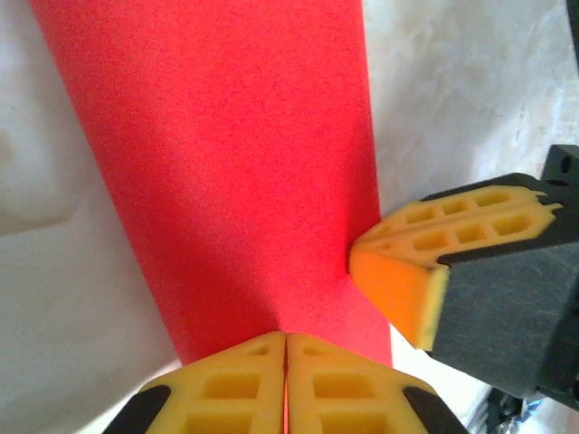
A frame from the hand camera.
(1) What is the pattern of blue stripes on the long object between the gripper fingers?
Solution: It has no blue stripes; it's plain red
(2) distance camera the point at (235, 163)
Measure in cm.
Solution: Looks like 9.3cm.
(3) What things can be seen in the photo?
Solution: A long flat-sided object, gripper fingers, a pale surface
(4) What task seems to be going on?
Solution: A robot gripper seems to be handling or reaching for a red strip-like object.
